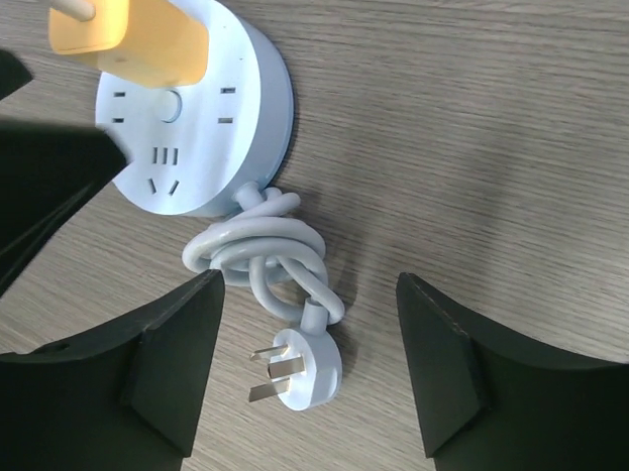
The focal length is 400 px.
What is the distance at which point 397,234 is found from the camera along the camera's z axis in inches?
6.91

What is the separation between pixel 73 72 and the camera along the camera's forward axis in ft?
0.804

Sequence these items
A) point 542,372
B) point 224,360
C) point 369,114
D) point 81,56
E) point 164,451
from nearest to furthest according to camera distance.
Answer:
point 542,372 → point 164,451 → point 81,56 → point 369,114 → point 224,360

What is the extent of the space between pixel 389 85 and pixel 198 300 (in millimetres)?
120

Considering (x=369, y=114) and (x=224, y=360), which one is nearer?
(x=369, y=114)

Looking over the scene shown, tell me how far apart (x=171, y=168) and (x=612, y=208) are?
18.0 cm

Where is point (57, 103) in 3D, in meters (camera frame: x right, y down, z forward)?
(-0.166, -0.085, 0.253)

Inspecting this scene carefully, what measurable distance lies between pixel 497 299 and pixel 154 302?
131 mm

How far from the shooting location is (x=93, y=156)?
0.110 metres

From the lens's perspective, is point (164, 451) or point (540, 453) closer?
point (540, 453)

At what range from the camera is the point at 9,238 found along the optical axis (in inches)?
3.95

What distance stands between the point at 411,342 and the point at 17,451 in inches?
4.18

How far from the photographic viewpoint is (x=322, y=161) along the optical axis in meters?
0.186

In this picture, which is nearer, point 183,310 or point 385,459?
point 183,310

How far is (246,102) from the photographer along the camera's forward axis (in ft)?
0.534

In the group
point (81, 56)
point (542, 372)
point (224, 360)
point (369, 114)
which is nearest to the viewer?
point (542, 372)

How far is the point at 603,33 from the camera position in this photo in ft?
0.460

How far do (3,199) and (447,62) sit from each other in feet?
0.521

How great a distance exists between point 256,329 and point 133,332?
12.6 cm

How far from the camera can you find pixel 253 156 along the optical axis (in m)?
0.169

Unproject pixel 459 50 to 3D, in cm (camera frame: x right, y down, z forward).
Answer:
(5.9, -7.5, 15.9)

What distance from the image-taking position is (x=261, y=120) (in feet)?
0.539

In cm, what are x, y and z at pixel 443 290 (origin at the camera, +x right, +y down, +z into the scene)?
(5.6, 2.4, 17.0)
